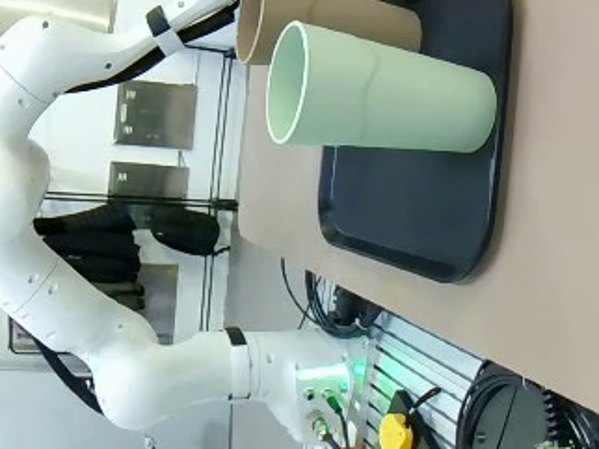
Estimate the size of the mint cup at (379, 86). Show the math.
Physical size ≈ 17.3 cm
Edge pixels: (269, 82), (495, 92)
Size in pixels = √((495 − 269)² + (92 − 82)²) = 226 px
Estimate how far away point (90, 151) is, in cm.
410.9
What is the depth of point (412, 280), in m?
0.611
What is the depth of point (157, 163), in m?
4.287
